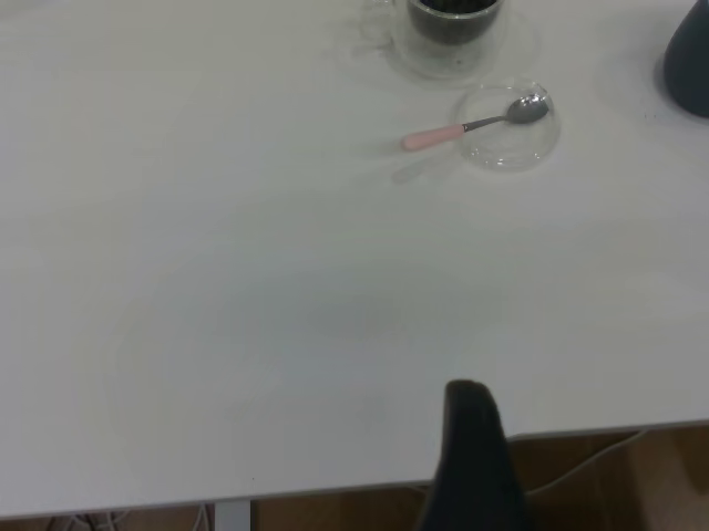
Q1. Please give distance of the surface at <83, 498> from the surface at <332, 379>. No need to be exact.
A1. 18 centimeters

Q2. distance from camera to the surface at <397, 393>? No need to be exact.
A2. 47 centimeters

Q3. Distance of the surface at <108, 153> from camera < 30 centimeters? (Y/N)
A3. N

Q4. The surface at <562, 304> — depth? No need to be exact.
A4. 50 centimeters

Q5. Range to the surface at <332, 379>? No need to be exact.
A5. 48 centimeters

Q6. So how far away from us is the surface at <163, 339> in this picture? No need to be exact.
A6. 49 centimeters

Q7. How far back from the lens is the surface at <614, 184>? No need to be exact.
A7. 55 centimeters

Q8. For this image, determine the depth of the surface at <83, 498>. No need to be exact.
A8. 45 centimeters

